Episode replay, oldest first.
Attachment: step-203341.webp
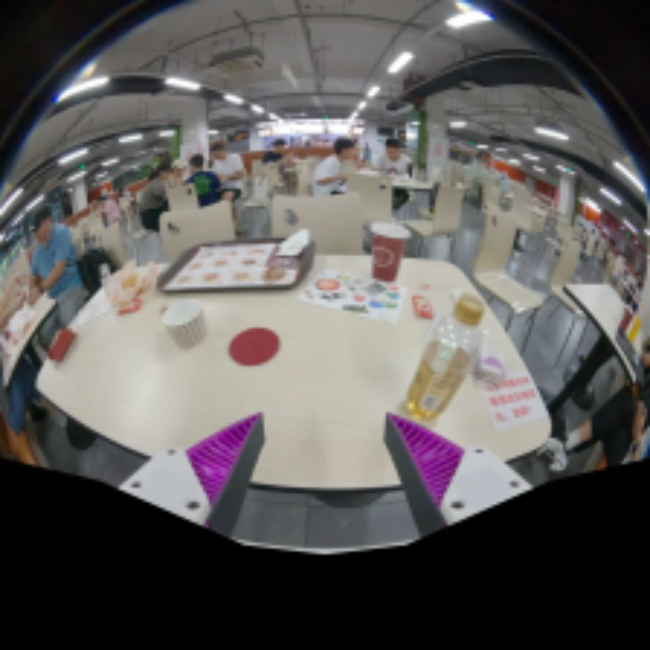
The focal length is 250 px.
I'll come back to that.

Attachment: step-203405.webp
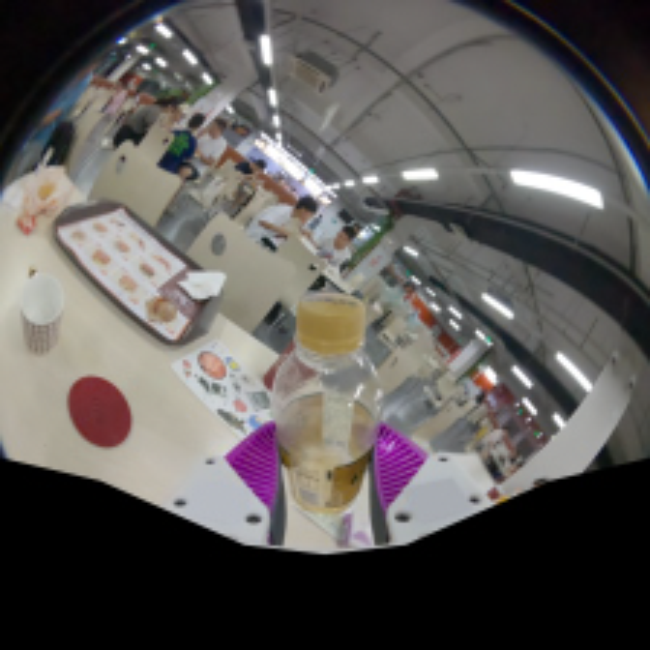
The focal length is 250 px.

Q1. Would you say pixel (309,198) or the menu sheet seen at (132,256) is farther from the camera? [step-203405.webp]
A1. Pixel (309,198).

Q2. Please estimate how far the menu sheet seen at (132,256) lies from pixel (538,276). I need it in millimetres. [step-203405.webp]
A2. 5114mm.

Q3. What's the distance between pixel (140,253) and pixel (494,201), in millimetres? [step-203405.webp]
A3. 4407mm.

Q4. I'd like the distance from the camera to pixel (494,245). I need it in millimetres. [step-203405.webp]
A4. 3328mm.

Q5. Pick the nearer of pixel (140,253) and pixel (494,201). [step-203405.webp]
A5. Pixel (140,253).

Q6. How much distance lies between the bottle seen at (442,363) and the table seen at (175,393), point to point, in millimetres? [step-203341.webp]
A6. 368mm.

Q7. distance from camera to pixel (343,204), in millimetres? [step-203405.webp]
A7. 7714mm.

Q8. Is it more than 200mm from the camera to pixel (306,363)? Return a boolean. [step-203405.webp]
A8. False

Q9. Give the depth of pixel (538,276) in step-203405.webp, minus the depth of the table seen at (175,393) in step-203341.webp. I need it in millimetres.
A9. 2917mm.

